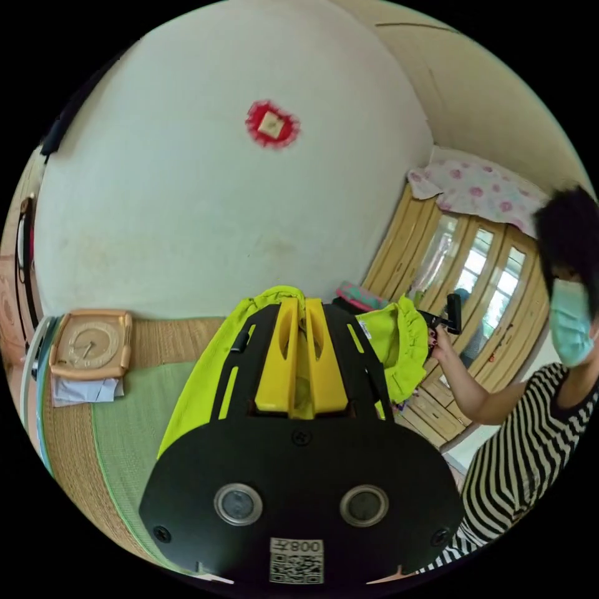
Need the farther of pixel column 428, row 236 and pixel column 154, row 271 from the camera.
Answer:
pixel column 428, row 236
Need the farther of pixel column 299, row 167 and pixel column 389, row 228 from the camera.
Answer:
pixel column 389, row 228
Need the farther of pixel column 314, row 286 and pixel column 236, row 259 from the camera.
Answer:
pixel column 314, row 286
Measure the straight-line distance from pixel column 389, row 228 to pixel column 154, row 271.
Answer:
roughly 227.6 cm
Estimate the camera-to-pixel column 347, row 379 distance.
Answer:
roughly 7.1 cm
